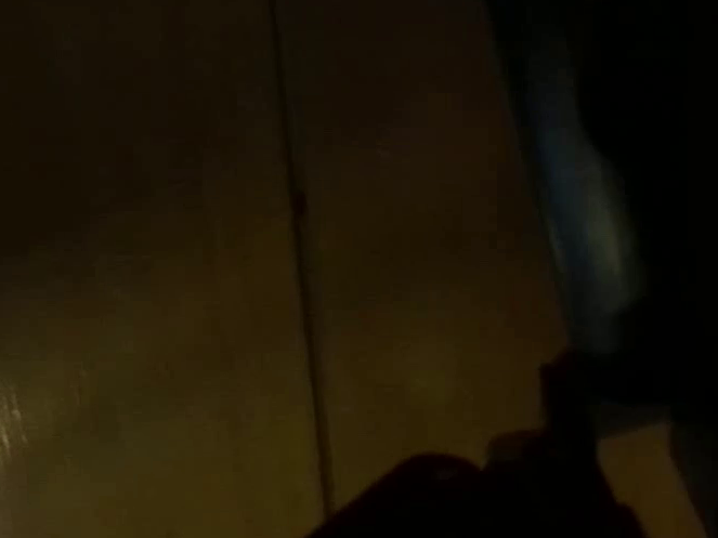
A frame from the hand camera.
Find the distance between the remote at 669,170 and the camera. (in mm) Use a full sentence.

The remote at 669,170 appears at a camera distance of 130 mm.

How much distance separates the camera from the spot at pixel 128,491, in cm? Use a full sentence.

The spot at pixel 128,491 appears at a camera distance of 18.3 cm.

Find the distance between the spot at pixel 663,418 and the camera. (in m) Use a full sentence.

The spot at pixel 663,418 is at a depth of 0.161 m.

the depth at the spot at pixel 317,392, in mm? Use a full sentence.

In camera coordinates, the spot at pixel 317,392 has a depth of 171 mm.

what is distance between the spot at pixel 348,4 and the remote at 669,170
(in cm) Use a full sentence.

The distance of the spot at pixel 348,4 from the remote at 669,170 is about 6.8 cm.

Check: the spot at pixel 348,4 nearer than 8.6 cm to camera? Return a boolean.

false

